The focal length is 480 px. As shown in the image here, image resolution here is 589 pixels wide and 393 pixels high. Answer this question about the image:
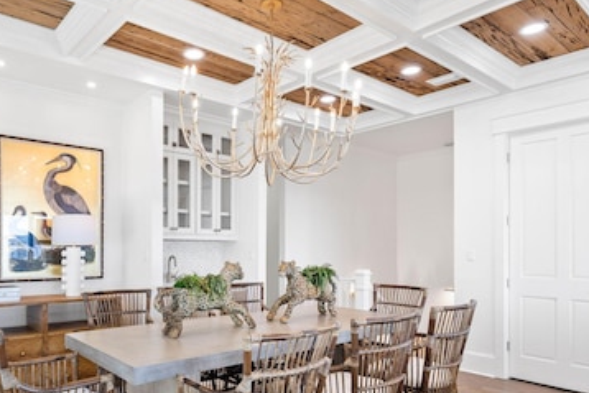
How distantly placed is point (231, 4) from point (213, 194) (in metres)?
2.33

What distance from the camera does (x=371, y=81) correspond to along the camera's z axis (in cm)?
486

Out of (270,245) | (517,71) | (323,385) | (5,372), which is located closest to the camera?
(5,372)

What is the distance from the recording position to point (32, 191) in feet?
13.2

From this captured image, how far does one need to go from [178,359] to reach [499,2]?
2.76 m

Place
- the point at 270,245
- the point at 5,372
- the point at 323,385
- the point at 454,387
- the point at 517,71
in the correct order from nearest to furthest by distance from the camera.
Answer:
1. the point at 5,372
2. the point at 323,385
3. the point at 454,387
4. the point at 517,71
5. the point at 270,245

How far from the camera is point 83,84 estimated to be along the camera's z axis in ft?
13.7

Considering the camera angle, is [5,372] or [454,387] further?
[454,387]

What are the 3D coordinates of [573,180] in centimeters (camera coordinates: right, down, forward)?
(244, -12, 466)

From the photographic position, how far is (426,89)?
5274mm

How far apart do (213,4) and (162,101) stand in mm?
1388

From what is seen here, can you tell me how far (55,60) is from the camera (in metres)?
3.63

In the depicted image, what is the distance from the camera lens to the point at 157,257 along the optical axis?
14.1 ft

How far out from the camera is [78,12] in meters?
3.26

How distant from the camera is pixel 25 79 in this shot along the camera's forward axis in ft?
13.2

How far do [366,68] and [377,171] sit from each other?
3417 millimetres

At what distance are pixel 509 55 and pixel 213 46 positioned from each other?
8.25ft

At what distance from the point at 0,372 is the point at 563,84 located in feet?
15.9

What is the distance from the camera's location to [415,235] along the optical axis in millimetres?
7888

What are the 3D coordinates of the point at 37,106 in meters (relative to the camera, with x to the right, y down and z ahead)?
(-2.31, -0.81, 4.18)

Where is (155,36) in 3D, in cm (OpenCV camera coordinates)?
(-107, -119, 369)

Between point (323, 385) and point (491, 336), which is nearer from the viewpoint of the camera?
point (323, 385)

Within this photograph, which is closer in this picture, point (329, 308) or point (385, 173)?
point (329, 308)
